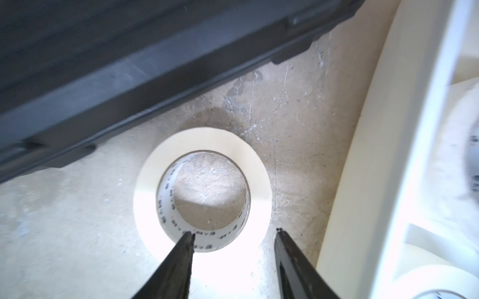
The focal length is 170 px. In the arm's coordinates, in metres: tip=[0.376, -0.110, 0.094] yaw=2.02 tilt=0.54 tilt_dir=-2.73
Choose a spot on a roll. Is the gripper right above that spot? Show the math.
Roll: pixel (227, 247)
Going straight down, the gripper lands at: (236, 204)
Gap right in the image ≈ -0.008 m
Gap up in the image ≈ -0.025 m
Image right, in the arm's axes = (cos(yaw), sin(yaw)) = (cos(2.02), sin(2.02)) = (-0.434, 0.901)
Image up, in the arm's axes = (-sin(yaw), cos(yaw)) = (-0.901, -0.434)
Move = gap right * image right + gap up * image up = -0.008 * (-0.434, 0.901) + (-0.025) * (-0.901, -0.434) = (0.026, 0.004) m
New position = tip + move = (0.376, -0.110) + (0.026, 0.004) = (0.402, -0.106) m
Length of the move = sqrt(0.026^2 + 0.004^2) = 0.026 m
Lined up (within 0.02 m)? 0.026 >= 0.02, so no
